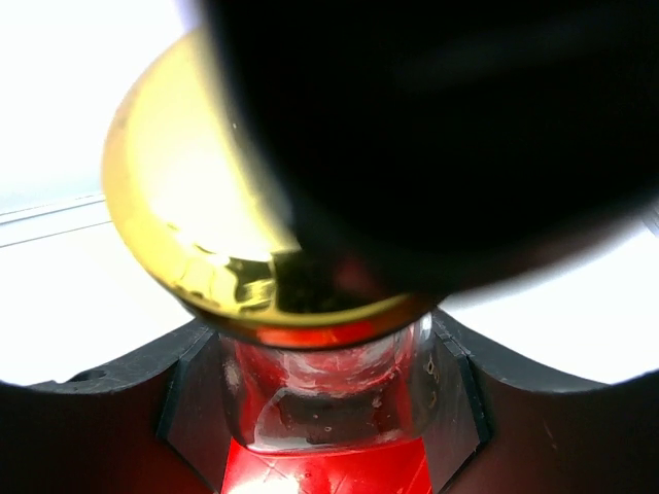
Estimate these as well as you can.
Between the spot at <77, 203> and the spot at <612, 259>, the one that lies farther from the camera is the spot at <77, 203>.
The 3D distance between the spot at <63, 166> and the spot at <77, 203> comes to 4.3 cm.
The z-distance from the camera to the spot at <645, 313> is 28.4 cm.
The camera sees the spot at <623, 304> at a depth of 28.9 cm.
The estimated depth of the spot at <83, 323> from the camera is 31.2 cm.
Of the spot at <63, 166> and the spot at <66, 398>, the camera is closer to the spot at <66, 398>.
The distance separating the spot at <612, 259> and the spot at <83, 323> is roughly 41.0 cm.
